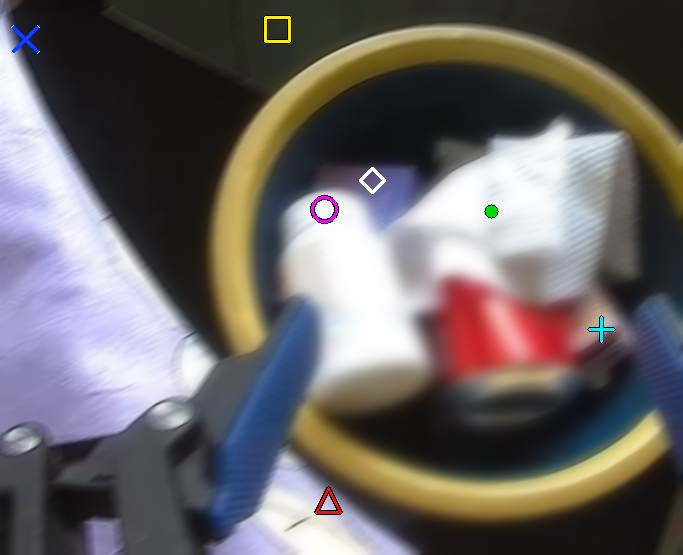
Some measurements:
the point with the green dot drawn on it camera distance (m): 0.237
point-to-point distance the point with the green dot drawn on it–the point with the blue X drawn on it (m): 1.266
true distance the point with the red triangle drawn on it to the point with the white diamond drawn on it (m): 0.159
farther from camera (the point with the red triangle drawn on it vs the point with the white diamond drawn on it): point with the white diamond drawn on it
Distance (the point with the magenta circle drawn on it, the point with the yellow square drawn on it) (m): 0.643
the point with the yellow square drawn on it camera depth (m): 0.768
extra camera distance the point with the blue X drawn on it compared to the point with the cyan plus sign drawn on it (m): 0.820
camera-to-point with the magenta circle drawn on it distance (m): 0.228
